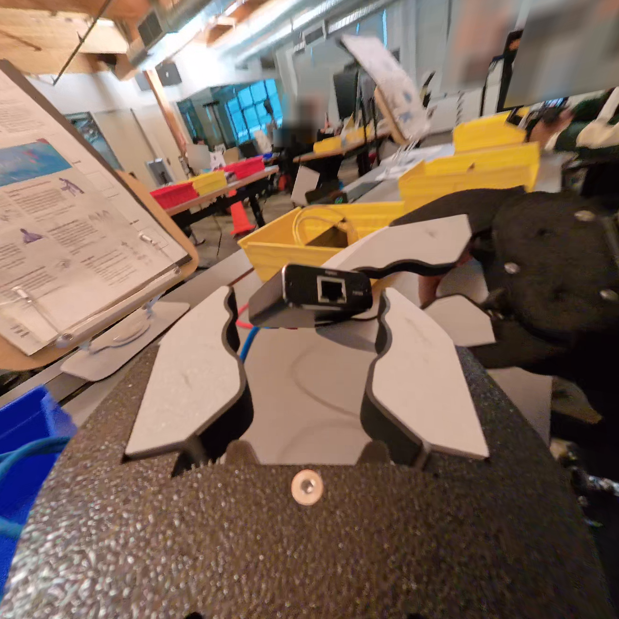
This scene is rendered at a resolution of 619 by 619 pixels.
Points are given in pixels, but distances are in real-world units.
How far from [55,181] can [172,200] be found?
4.889ft

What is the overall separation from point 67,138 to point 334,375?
0.61 metres

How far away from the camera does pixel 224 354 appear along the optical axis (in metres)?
0.08

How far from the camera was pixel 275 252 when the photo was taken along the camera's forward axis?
0.50m

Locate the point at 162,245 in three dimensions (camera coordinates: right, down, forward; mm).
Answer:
(-284, -124, 502)

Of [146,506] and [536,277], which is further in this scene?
[536,277]

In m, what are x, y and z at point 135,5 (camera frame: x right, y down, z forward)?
(-2.813, -4.899, 4.192)

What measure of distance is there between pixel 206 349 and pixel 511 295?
144mm

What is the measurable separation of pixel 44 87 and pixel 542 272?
27.225 ft

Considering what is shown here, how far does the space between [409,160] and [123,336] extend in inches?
58.47

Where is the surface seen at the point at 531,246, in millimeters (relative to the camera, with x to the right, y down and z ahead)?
(111, -32, 131)

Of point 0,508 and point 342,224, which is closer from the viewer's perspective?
point 0,508

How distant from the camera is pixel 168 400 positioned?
6.9 centimetres

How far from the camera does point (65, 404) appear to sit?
0.42m

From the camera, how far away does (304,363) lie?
36.5cm

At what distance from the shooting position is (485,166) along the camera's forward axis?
0.74 metres

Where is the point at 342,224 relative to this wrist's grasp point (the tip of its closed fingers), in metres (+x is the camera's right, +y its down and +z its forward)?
(0.073, -0.176, 0.430)

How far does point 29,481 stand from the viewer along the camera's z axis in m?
0.30

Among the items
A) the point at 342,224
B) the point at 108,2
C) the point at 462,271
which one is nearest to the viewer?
the point at 462,271

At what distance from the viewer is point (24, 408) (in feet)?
0.94

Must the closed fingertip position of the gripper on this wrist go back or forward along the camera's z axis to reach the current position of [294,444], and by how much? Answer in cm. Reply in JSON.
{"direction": "forward", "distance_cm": 13.1}

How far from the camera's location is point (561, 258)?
5.02 inches

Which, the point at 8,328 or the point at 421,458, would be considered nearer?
the point at 421,458

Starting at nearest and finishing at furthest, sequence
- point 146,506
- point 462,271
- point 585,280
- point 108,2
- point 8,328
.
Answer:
point 146,506, point 585,280, point 462,271, point 8,328, point 108,2

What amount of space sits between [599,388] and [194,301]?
0.64 meters

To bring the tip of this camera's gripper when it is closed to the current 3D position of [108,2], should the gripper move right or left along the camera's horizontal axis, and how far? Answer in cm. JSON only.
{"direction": "left", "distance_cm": 259.5}

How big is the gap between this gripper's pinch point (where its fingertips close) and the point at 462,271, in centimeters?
19.5
